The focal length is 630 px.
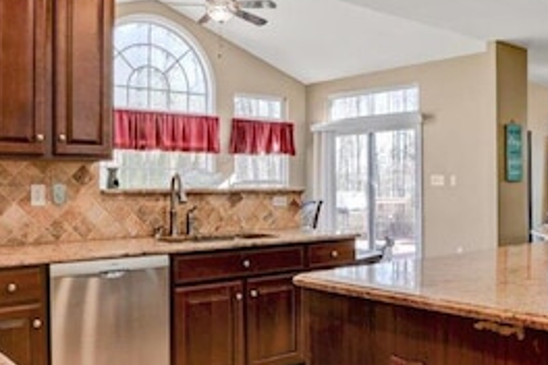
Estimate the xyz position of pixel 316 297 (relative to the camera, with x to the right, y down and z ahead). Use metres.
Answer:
(0.15, 0.39, 2.13)

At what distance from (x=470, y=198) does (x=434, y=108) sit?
1116mm

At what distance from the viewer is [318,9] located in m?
6.74

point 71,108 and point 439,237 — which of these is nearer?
point 71,108

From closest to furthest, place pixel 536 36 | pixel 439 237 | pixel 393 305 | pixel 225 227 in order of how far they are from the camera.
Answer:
pixel 393 305 → pixel 225 227 → pixel 536 36 → pixel 439 237

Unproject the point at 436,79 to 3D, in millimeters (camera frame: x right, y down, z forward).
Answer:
(1827, -1148, 6852)

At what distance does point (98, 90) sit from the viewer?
342 centimetres

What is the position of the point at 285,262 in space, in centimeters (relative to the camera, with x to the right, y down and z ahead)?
(8, 48, 383)

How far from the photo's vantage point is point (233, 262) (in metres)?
3.61

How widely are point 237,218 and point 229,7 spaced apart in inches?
60.7

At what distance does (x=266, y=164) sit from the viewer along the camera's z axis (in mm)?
8688

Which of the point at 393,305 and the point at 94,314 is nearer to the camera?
the point at 393,305

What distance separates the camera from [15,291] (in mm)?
2956

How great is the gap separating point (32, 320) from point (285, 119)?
607 centimetres

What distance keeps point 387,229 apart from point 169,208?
4.35m

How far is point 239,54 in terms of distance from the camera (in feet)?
27.6

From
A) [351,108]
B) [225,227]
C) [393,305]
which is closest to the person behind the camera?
[393,305]

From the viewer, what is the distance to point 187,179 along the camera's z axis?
314 inches

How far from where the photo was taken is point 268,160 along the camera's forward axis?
868cm

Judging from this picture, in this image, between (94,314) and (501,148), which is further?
(501,148)

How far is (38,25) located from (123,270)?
1256mm

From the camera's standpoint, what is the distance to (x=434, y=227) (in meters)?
6.91

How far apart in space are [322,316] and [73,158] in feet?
6.07
